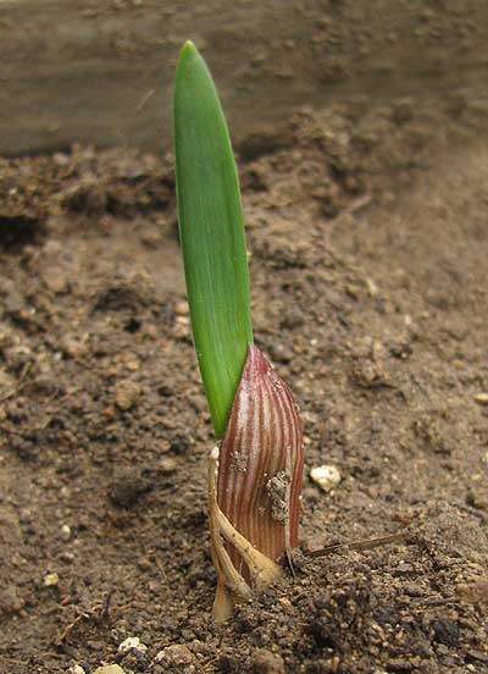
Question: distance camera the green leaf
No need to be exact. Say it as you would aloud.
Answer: Two hundred thirty millimetres.

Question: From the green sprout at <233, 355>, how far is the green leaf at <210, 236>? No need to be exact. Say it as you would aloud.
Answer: Twenty-one millimetres.

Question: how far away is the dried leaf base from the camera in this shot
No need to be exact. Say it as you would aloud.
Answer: Two hundred thirty-seven millimetres.

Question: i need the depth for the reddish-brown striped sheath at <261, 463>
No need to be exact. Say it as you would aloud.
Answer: Two hundred thirty-five millimetres.

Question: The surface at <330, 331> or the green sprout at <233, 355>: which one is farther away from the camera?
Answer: The surface at <330, 331>.

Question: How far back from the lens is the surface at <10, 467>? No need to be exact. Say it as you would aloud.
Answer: Two hundred eighty-three millimetres.

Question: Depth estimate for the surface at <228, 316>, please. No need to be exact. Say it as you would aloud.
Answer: Two hundred thirty-three millimetres.

